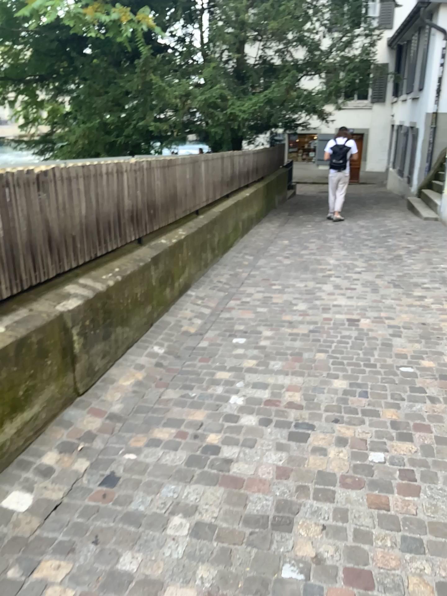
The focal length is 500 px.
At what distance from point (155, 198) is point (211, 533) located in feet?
10.2

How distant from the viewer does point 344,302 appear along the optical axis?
4.59 metres

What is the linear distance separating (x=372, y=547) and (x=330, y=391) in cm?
119

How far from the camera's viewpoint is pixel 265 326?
4.03 m

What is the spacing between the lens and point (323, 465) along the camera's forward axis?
2.23m

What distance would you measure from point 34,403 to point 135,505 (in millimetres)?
733

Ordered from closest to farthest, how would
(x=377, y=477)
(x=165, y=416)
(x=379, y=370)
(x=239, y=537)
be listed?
(x=239, y=537)
(x=377, y=477)
(x=165, y=416)
(x=379, y=370)

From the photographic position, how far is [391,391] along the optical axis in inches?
114

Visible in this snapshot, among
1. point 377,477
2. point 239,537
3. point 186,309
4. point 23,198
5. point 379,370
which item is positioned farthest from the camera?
point 186,309

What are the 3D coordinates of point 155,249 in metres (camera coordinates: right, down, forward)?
(-0.55, -0.35, 4.14)

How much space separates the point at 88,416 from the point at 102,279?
0.89 metres

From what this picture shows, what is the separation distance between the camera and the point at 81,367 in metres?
2.83

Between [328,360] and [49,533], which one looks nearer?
[49,533]

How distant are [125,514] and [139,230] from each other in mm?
2499

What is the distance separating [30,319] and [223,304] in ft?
7.82

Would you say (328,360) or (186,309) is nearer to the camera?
(328,360)

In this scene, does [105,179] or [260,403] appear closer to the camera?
[260,403]

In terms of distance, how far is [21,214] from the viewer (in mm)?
2402

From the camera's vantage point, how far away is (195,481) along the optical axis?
2.15 m

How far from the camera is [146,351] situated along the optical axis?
356 centimetres

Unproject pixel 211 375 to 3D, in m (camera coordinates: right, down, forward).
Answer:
(-0.07, 0.53, 3.18)

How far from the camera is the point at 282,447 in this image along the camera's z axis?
2.39 m

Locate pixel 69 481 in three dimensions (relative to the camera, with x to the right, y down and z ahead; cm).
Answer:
(-66, 83, 216)
